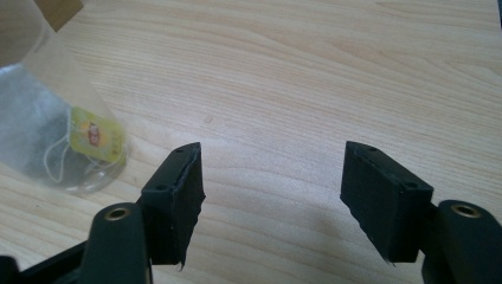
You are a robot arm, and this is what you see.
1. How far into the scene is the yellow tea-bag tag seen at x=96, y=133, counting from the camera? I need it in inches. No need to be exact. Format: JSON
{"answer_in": 5}
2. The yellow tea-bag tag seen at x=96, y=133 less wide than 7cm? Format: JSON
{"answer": true}
